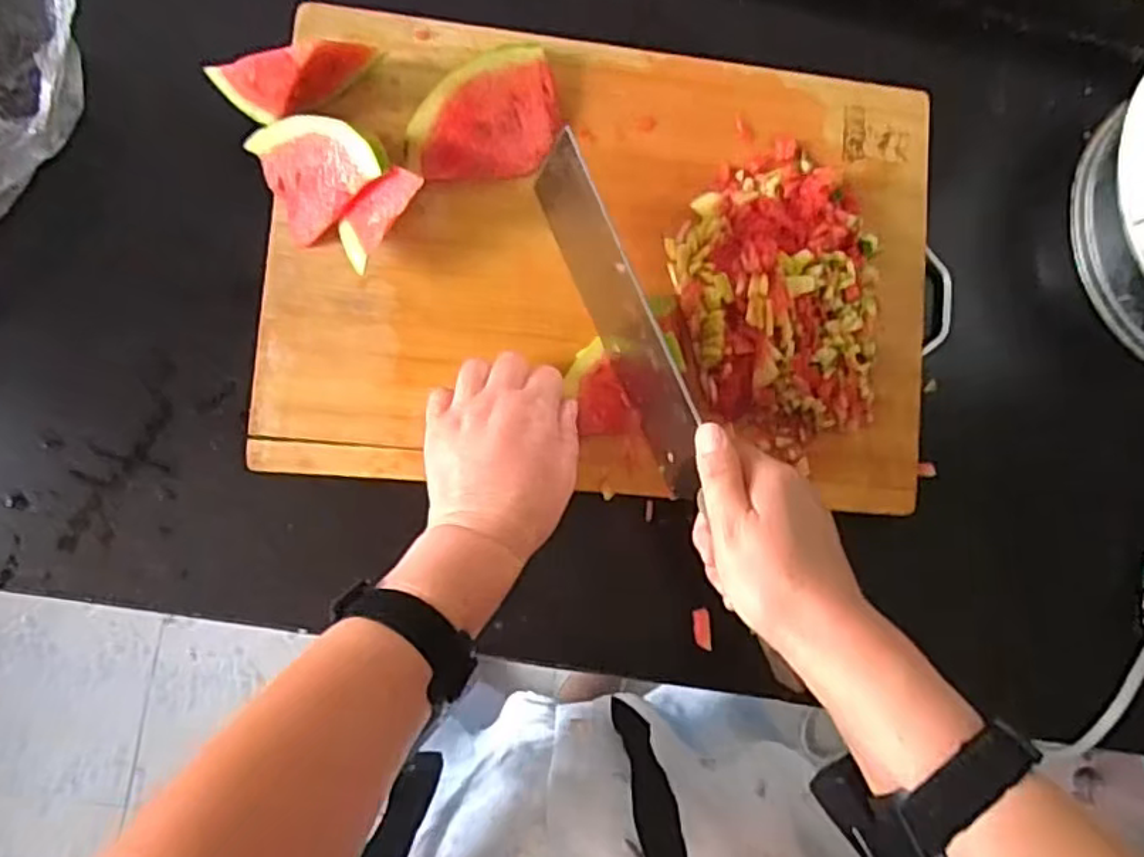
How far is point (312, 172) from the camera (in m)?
0.45
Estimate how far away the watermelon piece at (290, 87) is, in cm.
47.7
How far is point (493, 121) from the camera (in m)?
0.50
